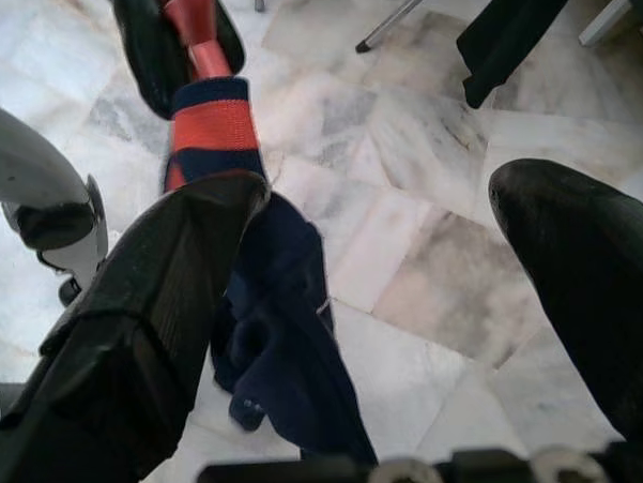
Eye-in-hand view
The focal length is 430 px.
Looking at this photo, would you say the spot at pixel x=588, y=303 is nearer to the camera than the spot at pixel x=521, y=107? Yes or no? -> yes
Hey, which is nearer the camera, the spot at pixel x=425, y=16 or the spot at pixel x=463, y=425? Reply in plain English. -> Between the spot at pixel x=425, y=16 and the spot at pixel x=463, y=425, the one more in the foreground is the spot at pixel x=463, y=425.
what depth is the spot at pixel x=395, y=139 at
Reply in plain English. -> Measured from the camera, the spot at pixel x=395, y=139 is 105.7 cm away.
distance from camera to the spot at pixel x=331, y=32? Reply in plain English. -> The camera sees the spot at pixel x=331, y=32 at a depth of 113.6 cm.
please estimate depth for the spot at pixel x=595, y=353
Reply in plain English. -> Relative to the camera, the spot at pixel x=595, y=353 sits at a depth of 7.1 cm.
